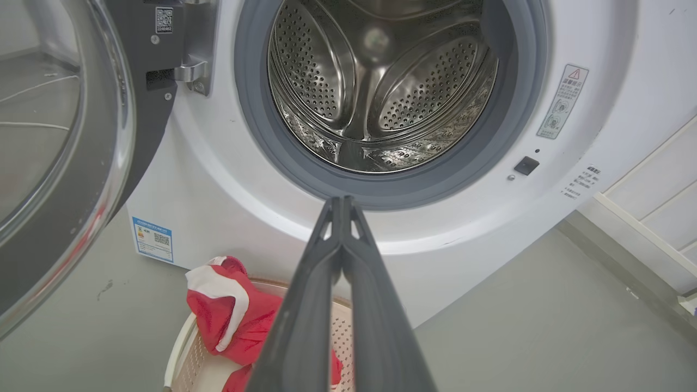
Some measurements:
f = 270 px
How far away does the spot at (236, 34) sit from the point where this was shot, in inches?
11.1in
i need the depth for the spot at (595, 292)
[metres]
1.071m
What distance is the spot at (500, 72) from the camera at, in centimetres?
31.9cm
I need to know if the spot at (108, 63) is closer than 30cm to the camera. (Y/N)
Y
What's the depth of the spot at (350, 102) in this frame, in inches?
28.0in
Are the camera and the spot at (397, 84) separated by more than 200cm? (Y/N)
N
